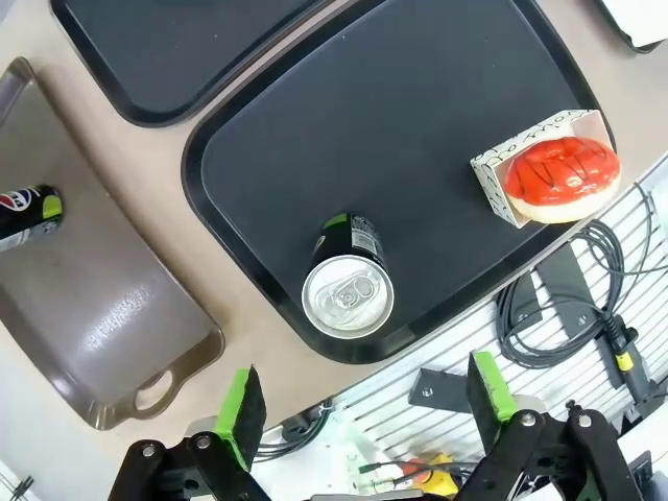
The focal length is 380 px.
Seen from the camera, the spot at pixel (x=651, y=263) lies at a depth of 48 cm.
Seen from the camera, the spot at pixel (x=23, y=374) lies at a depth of 41 cm.
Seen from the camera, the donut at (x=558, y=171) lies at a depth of 22 cm.
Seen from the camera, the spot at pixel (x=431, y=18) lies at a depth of 25 cm.
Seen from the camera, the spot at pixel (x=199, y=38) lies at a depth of 26 cm.
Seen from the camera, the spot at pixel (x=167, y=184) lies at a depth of 31 cm.
